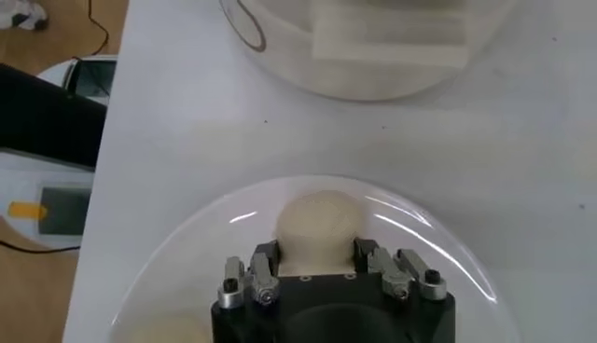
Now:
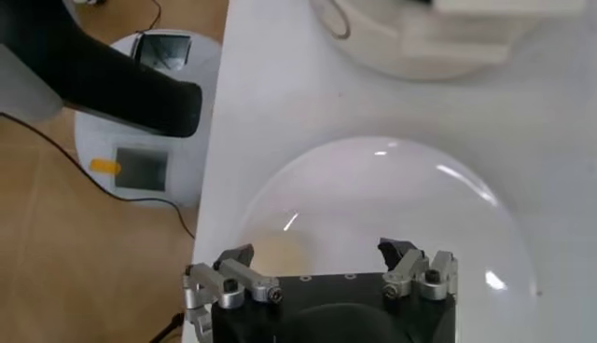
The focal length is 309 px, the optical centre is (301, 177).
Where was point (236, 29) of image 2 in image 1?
[134, 44]
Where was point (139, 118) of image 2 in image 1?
[64, 154]
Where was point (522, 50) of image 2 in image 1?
[482, 62]
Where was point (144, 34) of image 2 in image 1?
[80, 61]
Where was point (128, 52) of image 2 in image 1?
[59, 80]
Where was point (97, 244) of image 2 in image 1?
[24, 301]
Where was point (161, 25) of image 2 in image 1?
[107, 51]
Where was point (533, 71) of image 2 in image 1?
[496, 86]
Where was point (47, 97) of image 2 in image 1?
out of view
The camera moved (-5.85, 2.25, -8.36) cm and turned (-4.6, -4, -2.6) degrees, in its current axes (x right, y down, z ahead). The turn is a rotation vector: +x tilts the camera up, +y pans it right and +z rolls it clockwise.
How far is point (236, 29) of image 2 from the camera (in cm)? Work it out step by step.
In image 1: (134, 44)
Lens distortion: small
Corrected for the turn = (134, 44) rotated by (4.6, 4, 2.6) degrees = (162, 12)
Shift in x = 162 - 236 = -74 px
Pixels from centre = 162 - 301 = -139 px
Depth = (focal length × move right - pixels from centre × move ahead) / shift = (309 × (-5.85) - (-139) × (-8.36)) / (-74) = (-1807.65 - 1162.04) / (-74) = -2969.69 / (-74) = 40.1 cm
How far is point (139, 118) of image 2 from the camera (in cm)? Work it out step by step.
In image 1: (64, 154)
Lens distortion: small
Corrected for the turn = (64, 154) rotated by (4.6, 4, 2.6) degrees = (96, 121)
Shift in x = 96 - 139 = -43 px
Pixels from centre = 96 - 301 = -205 px
Depth = (focal length × move right - pixels from centre × move ahead) / shift = (309 × (-5.85) - (-205) × (-8.36)) / (-43) = (-1807.65 - 1713.8) / (-43) = -3521.45 / (-43) = 81.9 cm
